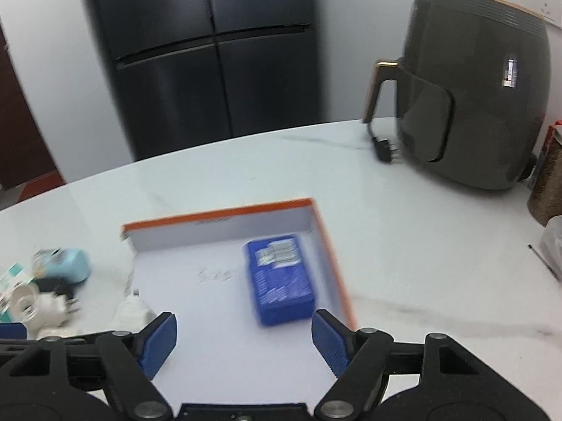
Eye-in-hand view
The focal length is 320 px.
gripper opening for the blue box (mm):
55
